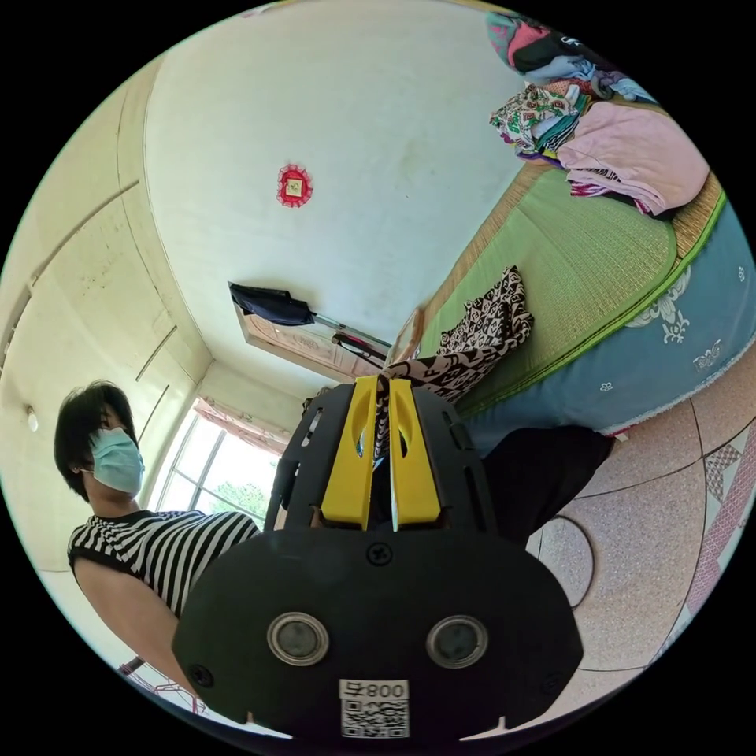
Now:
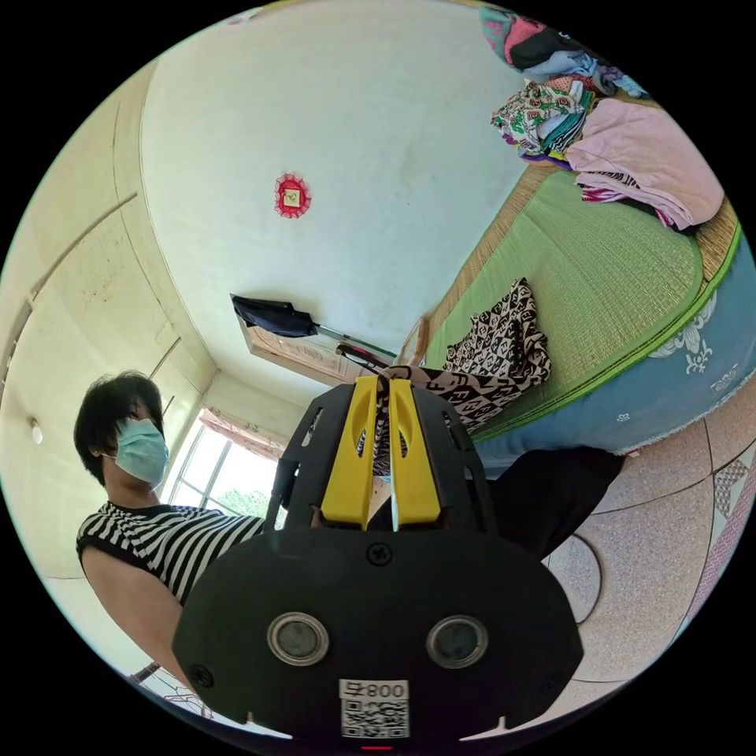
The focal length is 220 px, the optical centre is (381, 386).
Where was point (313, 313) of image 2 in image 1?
[310, 301]
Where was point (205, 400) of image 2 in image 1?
[199, 389]
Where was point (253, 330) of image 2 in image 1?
[249, 318]
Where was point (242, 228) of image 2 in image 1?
[243, 217]
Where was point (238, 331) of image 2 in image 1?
[234, 320]
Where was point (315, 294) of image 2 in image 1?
[313, 283]
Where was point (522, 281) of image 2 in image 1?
[513, 268]
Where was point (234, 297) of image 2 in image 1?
[232, 285]
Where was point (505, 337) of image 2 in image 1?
[495, 317]
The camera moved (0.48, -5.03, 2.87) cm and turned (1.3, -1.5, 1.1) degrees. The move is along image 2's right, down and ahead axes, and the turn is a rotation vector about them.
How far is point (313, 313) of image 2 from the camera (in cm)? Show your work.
Match in image 1: (310, 301)
Lens distortion: small
Corrected for the turn = (310, 301) rotated by (-1.3, 1.5, -1.1) degrees = (315, 309)
Parallax in y = 309 − 313 = -4 px, too small to triangulate
Estimated depth ≈ 180.8 cm
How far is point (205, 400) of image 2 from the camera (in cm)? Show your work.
Match in image 1: (199, 389)
Lens distortion: too large to triangulate
Estimated depth ≈ 311.6 cm
